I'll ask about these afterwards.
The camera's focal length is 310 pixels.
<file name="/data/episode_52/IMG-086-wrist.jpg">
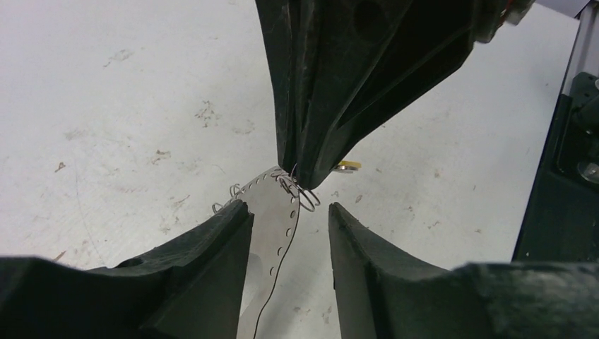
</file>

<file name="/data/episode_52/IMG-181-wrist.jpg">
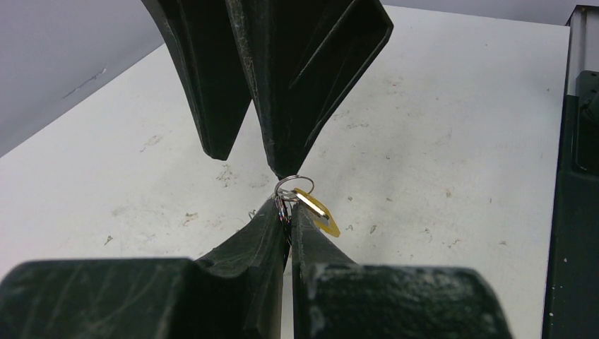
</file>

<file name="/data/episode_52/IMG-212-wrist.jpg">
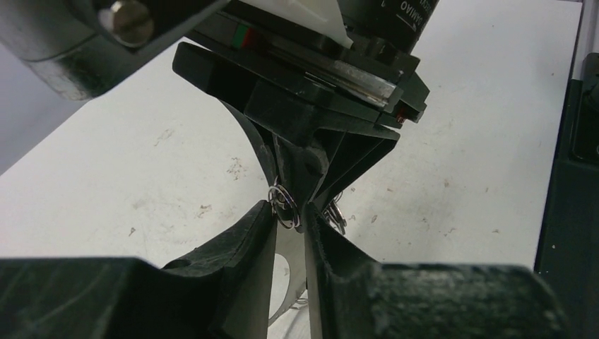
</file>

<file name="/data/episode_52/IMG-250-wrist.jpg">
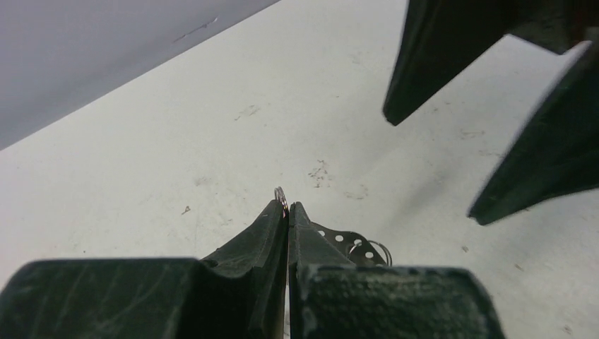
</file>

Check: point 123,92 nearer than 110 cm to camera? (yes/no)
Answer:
yes
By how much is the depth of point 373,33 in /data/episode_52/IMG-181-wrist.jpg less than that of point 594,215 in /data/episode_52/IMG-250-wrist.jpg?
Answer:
15.1 cm
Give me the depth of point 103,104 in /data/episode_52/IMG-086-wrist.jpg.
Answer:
approx. 33.9 cm
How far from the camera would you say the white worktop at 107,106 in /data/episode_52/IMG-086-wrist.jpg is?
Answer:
approx. 33.9 cm
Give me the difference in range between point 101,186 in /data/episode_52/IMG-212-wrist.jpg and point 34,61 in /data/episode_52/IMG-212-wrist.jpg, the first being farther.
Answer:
approx. 38.8 cm
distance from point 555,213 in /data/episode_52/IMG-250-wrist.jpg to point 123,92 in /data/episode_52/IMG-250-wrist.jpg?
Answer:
approx. 57.6 cm
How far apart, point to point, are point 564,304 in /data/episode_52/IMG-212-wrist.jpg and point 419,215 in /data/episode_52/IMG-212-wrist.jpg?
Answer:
approx. 14.4 cm
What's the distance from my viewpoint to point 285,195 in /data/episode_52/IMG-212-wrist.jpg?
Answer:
approx. 14.8 cm
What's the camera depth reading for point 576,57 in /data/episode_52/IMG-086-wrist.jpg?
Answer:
approx. 46.0 cm
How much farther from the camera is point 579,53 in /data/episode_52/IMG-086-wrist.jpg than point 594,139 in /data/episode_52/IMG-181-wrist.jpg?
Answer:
11.1 cm
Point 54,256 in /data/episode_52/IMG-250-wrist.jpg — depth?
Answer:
approx. 32.1 cm
